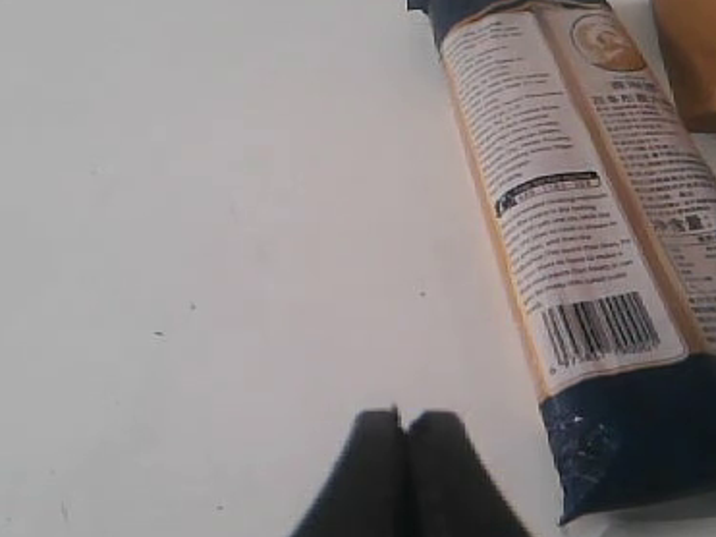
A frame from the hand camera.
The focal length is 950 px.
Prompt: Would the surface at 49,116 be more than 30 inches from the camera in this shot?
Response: nope

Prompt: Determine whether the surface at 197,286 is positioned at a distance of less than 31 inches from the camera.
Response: yep

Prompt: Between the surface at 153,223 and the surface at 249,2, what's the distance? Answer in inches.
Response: I get 7 inches.

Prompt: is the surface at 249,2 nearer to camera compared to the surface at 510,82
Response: nope

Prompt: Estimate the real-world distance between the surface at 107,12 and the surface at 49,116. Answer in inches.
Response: That's roughly 4 inches.

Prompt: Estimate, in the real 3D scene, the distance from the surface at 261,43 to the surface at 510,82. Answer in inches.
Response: Best guess: 6 inches.

